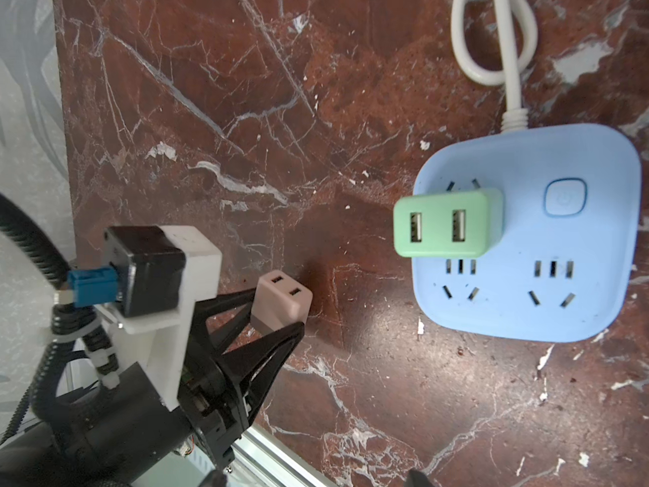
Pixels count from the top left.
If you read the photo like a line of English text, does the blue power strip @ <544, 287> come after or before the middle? after
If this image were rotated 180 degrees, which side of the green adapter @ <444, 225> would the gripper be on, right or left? right
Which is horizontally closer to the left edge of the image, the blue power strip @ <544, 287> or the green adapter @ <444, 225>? the green adapter
